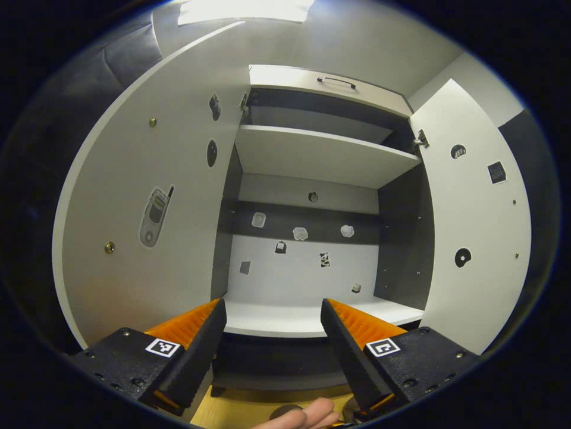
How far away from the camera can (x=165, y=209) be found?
0.132 meters

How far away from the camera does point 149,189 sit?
0.107m

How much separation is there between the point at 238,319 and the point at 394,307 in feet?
1.294

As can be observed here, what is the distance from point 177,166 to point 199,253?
0.429 feet

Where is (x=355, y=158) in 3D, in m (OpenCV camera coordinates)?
(0.184, -0.166, 0.454)

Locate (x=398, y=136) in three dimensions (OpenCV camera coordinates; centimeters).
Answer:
(36.4, -28.4, 48.3)

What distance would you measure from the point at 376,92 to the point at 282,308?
2.496 ft

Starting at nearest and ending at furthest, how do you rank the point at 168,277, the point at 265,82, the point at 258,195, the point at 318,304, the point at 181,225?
1. the point at 168,277
2. the point at 181,225
3. the point at 265,82
4. the point at 318,304
5. the point at 258,195

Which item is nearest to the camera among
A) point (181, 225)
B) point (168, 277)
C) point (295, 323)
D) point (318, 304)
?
point (168, 277)

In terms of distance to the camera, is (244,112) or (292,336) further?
(244,112)

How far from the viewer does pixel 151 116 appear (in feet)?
0.287

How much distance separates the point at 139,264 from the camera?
0.097 meters

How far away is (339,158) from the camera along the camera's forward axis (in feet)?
1.536

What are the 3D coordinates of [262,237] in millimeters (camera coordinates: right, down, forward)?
(-69, 79, 569)

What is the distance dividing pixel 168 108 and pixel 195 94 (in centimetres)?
5.6

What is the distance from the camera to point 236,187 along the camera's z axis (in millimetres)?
530

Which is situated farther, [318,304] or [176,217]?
[318,304]

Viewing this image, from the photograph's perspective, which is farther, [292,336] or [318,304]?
[318,304]

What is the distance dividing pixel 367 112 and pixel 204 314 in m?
0.615

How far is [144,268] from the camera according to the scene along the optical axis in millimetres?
102

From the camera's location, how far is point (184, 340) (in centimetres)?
7.2

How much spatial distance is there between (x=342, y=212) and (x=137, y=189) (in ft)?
1.899

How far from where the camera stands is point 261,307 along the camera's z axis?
1.390ft
